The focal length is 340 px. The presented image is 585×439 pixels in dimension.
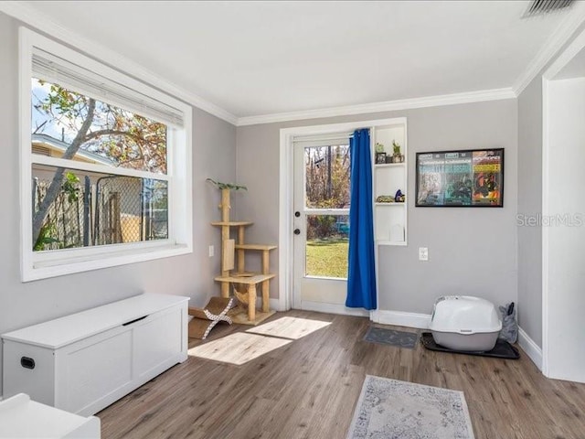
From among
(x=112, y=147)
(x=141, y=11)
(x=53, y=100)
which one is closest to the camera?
(x=141, y=11)

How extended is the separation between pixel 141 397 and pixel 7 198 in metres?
1.42

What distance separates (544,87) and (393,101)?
1.33 meters

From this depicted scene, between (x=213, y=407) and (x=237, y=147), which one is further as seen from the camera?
(x=237, y=147)

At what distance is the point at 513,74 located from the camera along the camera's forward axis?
9.34 feet

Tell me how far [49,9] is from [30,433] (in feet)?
7.10

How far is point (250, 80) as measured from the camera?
3.00m

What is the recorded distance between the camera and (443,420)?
196cm

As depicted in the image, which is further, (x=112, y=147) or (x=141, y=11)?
(x=112, y=147)

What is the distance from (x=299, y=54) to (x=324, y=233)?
2.11 m

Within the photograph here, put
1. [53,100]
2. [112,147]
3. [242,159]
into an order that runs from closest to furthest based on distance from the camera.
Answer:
[53,100]
[112,147]
[242,159]

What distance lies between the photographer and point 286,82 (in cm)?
303

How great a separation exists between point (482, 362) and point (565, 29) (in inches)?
93.7

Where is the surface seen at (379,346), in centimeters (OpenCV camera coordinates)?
(77, 112, 306)

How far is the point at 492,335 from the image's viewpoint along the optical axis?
281 centimetres

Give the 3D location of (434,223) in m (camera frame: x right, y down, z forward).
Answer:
(1.42, 0.04, 3.45)

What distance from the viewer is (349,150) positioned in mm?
3877

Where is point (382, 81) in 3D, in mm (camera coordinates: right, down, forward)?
(786, -1201, 3012)

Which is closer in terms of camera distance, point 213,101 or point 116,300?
point 116,300

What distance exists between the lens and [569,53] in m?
2.12

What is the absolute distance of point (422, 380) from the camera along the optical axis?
7.96 feet

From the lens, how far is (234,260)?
4.12m

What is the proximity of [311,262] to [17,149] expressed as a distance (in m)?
2.96
